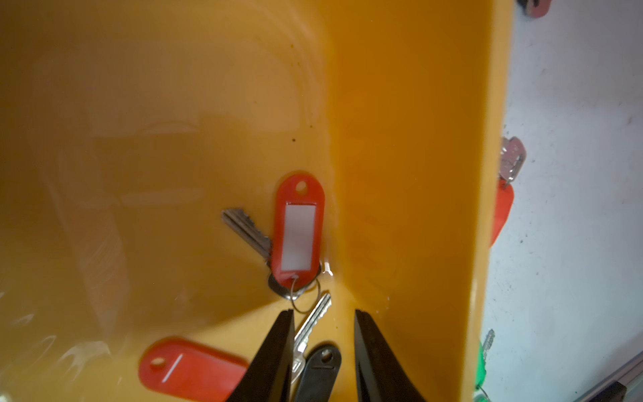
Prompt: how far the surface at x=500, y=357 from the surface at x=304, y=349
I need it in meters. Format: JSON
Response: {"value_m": 0.195}

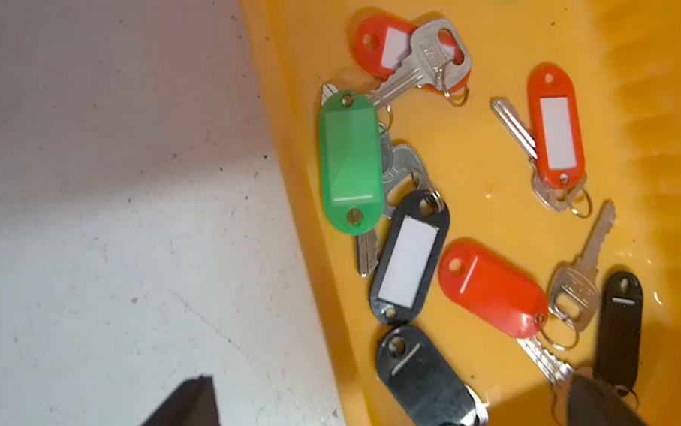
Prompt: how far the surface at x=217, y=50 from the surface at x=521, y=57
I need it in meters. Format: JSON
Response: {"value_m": 0.127}

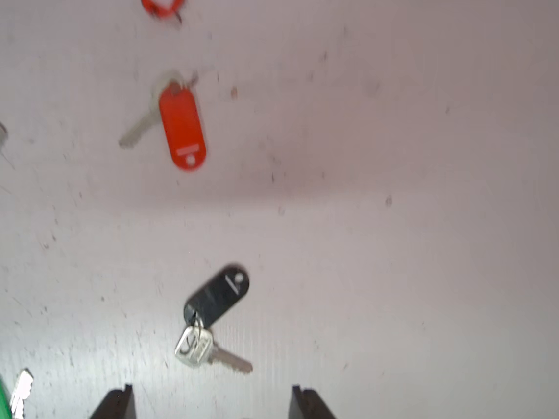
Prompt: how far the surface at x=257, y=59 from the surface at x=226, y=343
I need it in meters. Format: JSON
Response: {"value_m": 0.175}

